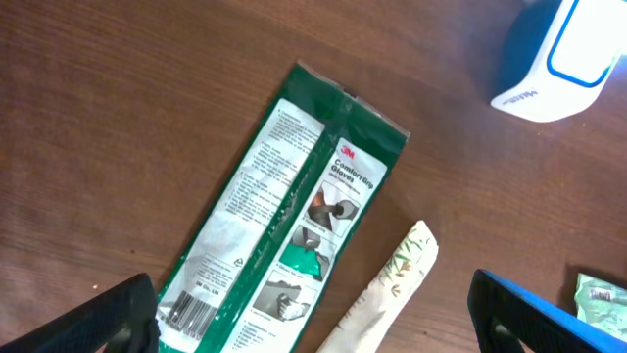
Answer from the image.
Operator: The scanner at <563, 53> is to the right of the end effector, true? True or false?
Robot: True
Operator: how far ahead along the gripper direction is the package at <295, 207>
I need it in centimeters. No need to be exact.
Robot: 19 centimeters or so.
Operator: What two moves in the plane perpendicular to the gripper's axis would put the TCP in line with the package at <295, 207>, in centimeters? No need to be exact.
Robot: The in-plane displacement from the gripper axis to the package at <295, 207> amounts to 2 centimeters left and 9 centimeters down.
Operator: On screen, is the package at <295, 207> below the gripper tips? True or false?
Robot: False.
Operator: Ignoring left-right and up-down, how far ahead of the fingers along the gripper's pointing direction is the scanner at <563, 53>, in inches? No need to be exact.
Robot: Roughly 10 inches ahead of the tips.
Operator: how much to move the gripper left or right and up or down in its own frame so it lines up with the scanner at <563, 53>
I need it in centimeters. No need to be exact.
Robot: To line the gripper up with the scanner at <563, 53> in its own frame, it should move 24 centimeters right and 5 centimeters up.
